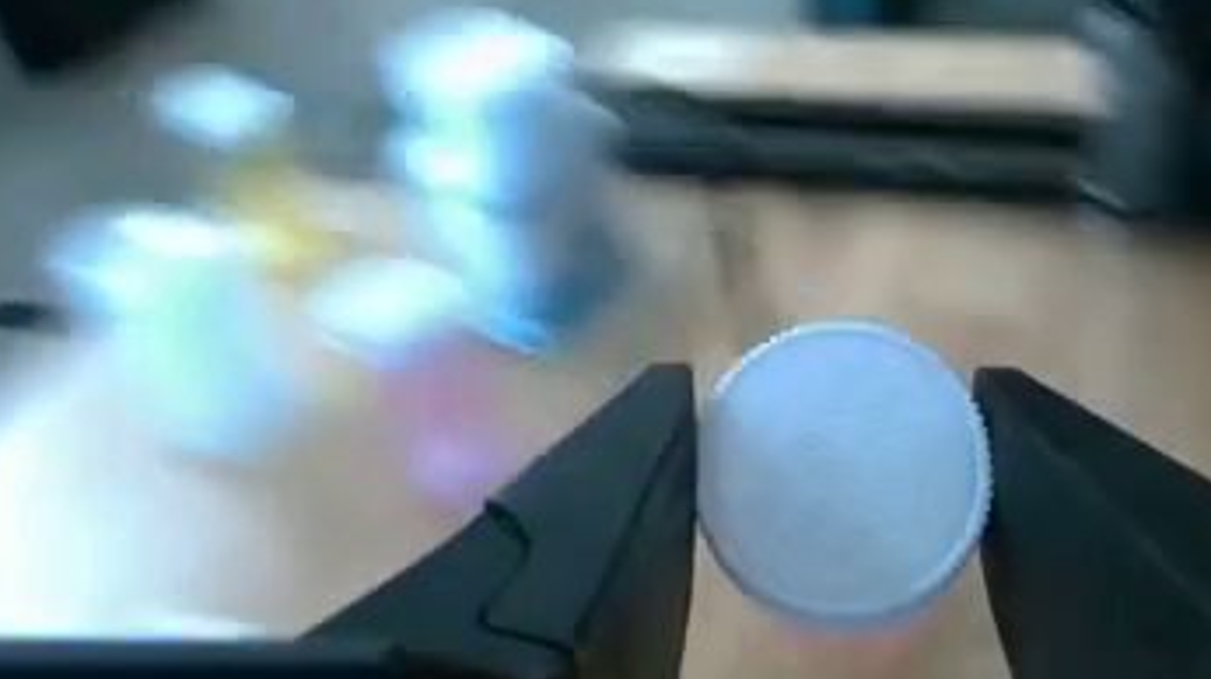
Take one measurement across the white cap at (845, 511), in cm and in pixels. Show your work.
Physical size ~ 2.7 cm
Endpoints: (845, 323), (845, 631)
Apparent size = 631 - 323 = 308 px
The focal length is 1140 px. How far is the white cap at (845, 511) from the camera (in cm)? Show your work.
Distance = focal length * physical size / apparent size = 1140 * 2.7 / 308 = 10.0 cm
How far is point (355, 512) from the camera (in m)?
0.280
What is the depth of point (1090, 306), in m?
0.526
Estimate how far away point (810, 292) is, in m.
0.557
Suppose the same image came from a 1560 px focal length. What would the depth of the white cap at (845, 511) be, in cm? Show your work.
Distance = focal length * physical size / apparent size = 1560 * 2.7 / 308 = 13.7 cm
